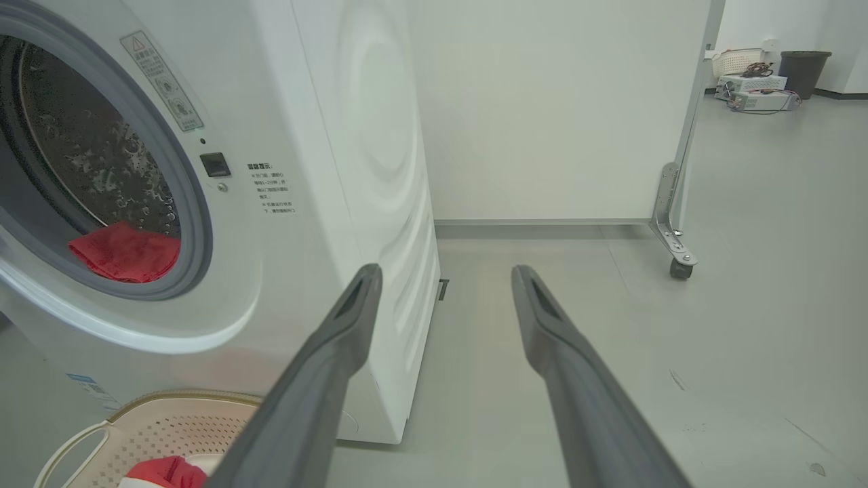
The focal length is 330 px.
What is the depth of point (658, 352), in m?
0.606
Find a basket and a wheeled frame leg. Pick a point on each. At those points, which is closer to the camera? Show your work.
Basket: pixel (185, 422), depth ~ 49.2 cm
Wheeled frame leg: pixel (682, 265), depth ~ 73.9 cm
Depths: 49.2 < 73.9
Closer: basket
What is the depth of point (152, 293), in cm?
39.2
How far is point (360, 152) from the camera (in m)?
0.363
